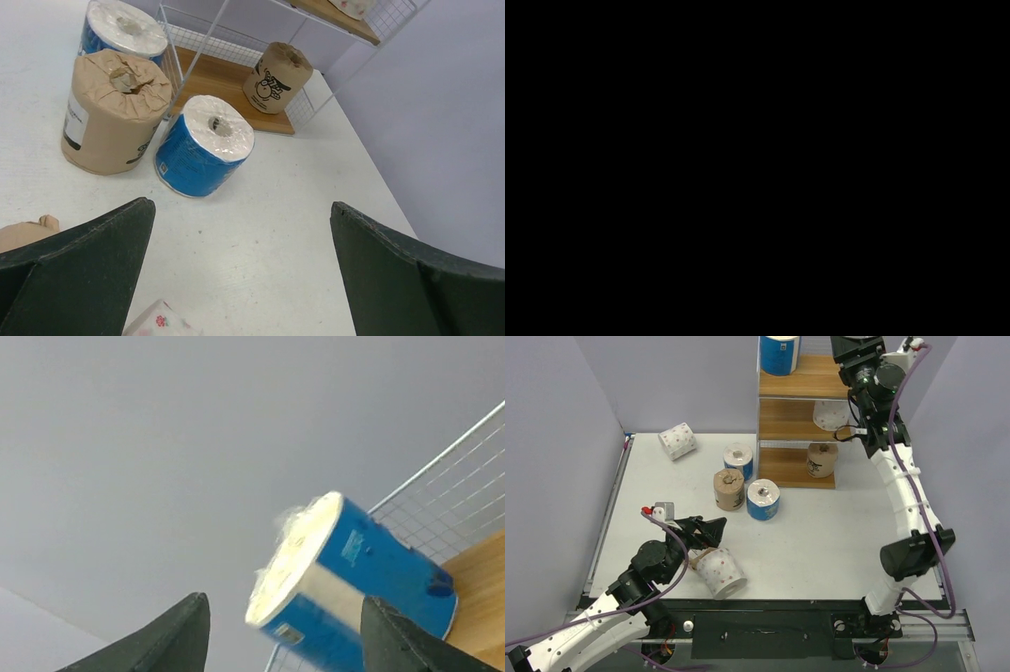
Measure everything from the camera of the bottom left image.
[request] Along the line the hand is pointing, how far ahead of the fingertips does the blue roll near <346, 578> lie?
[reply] 3.1 in along the approach axis.
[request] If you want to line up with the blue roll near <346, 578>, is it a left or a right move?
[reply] Confirmed: right.
